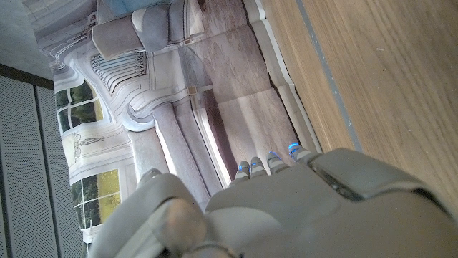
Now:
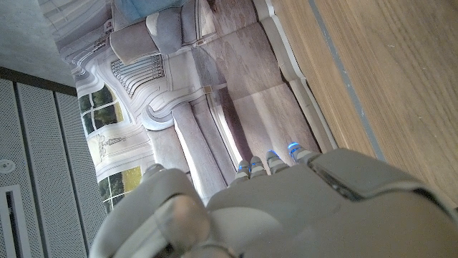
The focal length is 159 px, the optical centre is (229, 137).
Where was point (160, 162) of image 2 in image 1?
[140, 165]
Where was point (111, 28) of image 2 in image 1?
[96, 21]
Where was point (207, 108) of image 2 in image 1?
[189, 110]
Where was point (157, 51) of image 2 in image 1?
[142, 47]
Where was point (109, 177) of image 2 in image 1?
[82, 180]
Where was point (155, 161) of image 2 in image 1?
[135, 164]
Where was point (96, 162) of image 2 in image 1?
[70, 163]
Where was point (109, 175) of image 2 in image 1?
[82, 177]
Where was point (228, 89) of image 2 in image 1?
[214, 92]
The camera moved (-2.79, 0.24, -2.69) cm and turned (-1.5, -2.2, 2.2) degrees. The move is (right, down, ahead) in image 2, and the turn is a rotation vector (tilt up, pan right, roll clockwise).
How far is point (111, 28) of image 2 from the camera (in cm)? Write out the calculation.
Match in image 1: (96, 21)
Lens distortion: small, but non-square pixels can throw off triangulation
Estimated depth ≈ 65.2 cm
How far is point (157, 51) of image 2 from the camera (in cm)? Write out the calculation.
Match in image 1: (142, 47)
Lens distortion: small, but non-square pixels can throw off triangulation
Estimated depth ≈ 56.0 cm
